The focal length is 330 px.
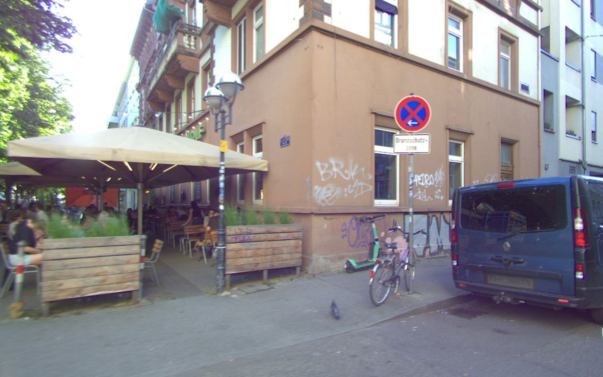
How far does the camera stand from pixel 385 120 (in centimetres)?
827

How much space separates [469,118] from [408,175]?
3394 millimetres

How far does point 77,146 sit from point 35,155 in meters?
0.64

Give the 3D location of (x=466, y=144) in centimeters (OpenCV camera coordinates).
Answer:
(504, -128, 1025)

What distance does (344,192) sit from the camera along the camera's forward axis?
293 inches

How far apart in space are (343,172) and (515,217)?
3374mm

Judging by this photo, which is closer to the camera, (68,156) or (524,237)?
(524,237)

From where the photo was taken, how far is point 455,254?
541 centimetres

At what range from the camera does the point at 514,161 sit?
11886 mm

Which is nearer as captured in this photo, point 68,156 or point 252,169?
point 68,156

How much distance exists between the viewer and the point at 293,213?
24.0ft

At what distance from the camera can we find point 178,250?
10029 mm

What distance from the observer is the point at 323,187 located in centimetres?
713

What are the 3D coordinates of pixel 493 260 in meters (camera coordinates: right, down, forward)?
(2.81, 1.02, 4.89)

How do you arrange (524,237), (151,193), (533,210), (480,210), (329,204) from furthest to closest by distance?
(151,193) → (329,204) → (480,210) → (533,210) → (524,237)

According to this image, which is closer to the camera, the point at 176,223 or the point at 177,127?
the point at 176,223

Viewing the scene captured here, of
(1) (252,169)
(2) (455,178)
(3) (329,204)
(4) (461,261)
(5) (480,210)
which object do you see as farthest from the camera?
(2) (455,178)

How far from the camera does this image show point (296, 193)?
735cm

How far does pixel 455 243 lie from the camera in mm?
5415

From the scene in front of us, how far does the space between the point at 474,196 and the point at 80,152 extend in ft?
23.7

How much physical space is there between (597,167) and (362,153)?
15855 mm

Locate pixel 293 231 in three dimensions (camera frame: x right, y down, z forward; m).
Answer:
(-0.17, 0.84, 6.67)

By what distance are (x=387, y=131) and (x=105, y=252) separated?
23.8ft
